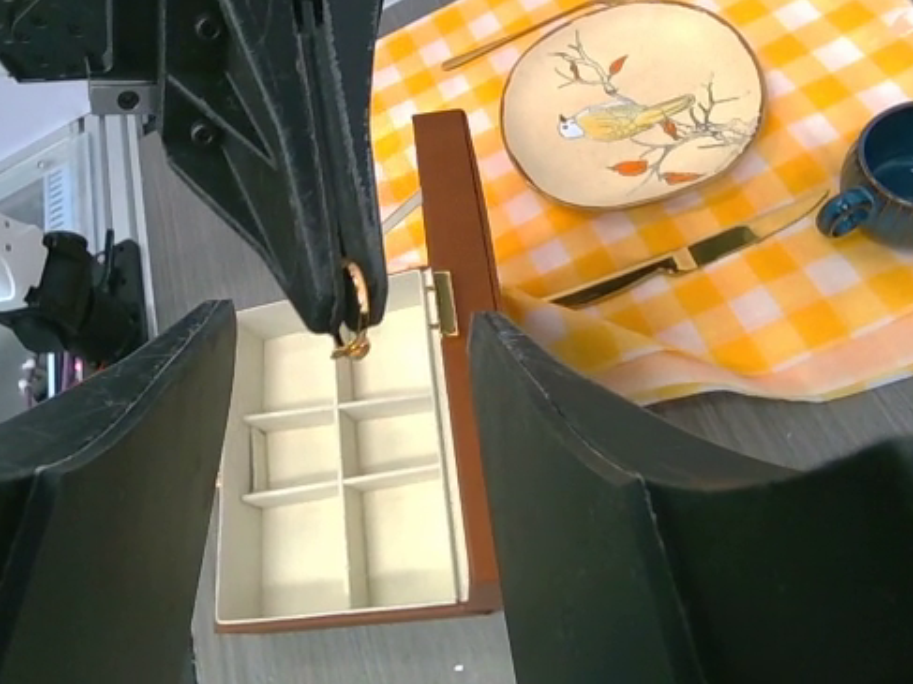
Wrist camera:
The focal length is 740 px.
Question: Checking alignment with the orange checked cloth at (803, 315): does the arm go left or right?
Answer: right

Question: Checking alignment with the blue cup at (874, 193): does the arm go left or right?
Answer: right

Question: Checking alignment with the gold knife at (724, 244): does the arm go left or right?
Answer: right

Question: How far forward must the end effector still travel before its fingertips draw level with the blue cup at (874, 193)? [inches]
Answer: around 9 inches

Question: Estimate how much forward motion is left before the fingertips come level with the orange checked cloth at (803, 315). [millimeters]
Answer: around 182 millimeters

